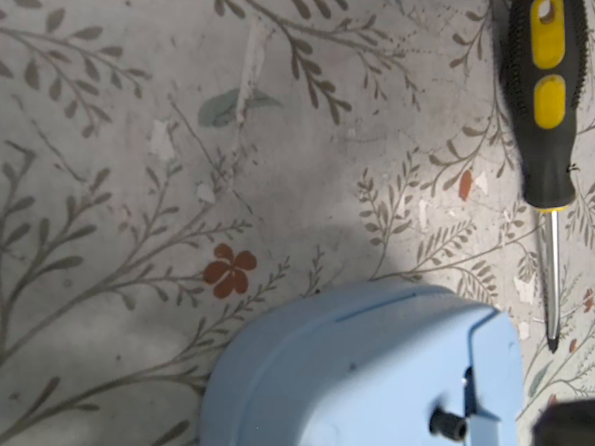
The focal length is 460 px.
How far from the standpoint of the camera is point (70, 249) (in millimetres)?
93

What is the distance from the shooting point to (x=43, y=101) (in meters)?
0.090

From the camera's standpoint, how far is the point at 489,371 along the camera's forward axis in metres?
0.111

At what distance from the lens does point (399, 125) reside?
0.149 meters

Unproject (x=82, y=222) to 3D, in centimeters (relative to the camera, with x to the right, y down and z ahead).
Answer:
(-4.5, 0.0, 9.4)

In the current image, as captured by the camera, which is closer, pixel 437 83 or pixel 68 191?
pixel 68 191

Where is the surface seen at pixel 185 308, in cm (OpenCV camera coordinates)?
(-2.7, 2.0, 10.9)

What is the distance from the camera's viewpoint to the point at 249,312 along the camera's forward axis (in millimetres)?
119

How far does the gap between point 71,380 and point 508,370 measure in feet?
0.345

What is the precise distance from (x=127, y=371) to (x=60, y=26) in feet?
0.224

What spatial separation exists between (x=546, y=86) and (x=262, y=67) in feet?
0.357

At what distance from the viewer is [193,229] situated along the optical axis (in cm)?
10.9

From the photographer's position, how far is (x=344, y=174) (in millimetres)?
136

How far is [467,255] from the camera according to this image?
0.573ft

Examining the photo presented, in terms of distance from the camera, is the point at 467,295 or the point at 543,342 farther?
the point at 543,342

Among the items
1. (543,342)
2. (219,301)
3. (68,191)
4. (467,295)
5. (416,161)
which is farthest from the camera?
(543,342)

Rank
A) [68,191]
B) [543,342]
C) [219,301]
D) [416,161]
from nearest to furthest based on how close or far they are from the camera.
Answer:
[68,191] < [219,301] < [416,161] < [543,342]

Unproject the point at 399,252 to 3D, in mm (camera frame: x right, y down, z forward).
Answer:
(33, 10, 152)

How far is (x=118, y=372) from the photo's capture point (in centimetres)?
10.0

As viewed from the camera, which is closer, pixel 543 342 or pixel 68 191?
pixel 68 191

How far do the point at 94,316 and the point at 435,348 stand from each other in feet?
0.243
